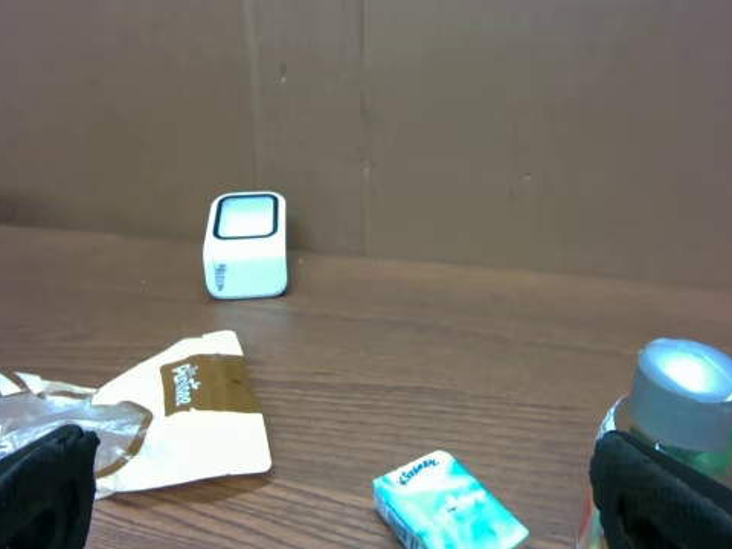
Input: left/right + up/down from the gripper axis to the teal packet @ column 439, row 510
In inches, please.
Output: 1.8 inches right, then 6.1 inches down
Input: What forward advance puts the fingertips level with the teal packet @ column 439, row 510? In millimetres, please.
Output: around 117 millimetres
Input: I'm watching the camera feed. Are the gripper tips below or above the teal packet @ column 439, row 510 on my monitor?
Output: above
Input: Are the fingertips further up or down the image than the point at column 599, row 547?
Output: up
